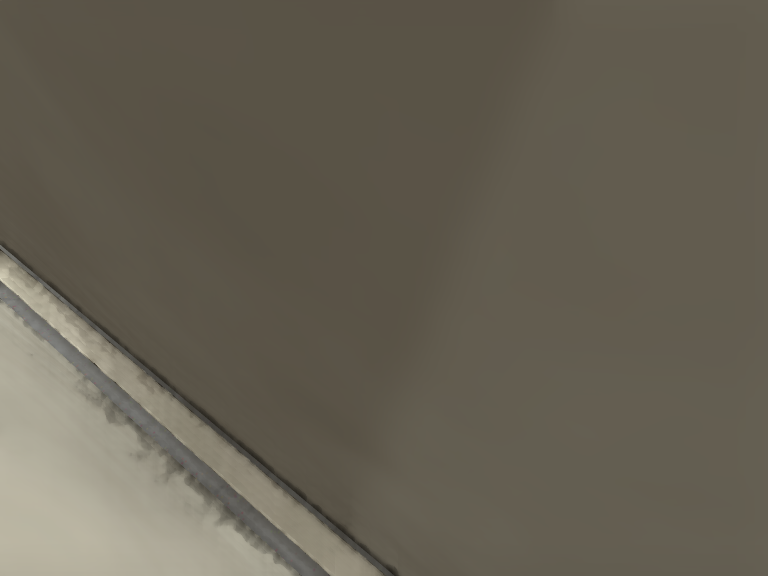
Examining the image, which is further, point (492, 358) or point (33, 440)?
point (33, 440)

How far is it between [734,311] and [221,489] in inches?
57.77

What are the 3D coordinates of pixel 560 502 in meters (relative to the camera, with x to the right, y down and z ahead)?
(0.103, 0.126, 0.197)

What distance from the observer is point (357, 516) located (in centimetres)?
70.7

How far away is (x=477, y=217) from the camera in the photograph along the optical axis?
0.110m

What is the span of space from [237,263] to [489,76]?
0.675ft

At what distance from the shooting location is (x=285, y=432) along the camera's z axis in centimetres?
55.7

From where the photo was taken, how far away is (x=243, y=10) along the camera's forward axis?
11.0cm

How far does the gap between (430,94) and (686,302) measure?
9.0 cm

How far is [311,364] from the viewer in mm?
285

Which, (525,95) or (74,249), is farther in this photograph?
(74,249)

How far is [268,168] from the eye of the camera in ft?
0.505

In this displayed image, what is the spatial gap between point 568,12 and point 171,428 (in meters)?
1.473

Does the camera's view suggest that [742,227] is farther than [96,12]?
No

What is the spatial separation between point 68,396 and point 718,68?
84.2 cm

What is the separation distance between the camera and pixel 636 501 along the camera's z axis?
157 mm

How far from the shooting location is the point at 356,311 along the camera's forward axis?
0.623 ft

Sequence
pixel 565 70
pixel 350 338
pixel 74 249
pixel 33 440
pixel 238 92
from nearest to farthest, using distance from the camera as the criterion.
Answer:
pixel 565 70, pixel 238 92, pixel 350 338, pixel 33 440, pixel 74 249

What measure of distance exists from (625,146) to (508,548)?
350mm

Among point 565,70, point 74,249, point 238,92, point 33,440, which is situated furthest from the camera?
point 74,249

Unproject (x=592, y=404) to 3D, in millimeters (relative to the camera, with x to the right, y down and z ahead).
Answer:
(83, 46, 134)

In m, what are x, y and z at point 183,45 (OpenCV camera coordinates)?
(-0.081, -0.097, 0.135)

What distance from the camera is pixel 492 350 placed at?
0.147 m
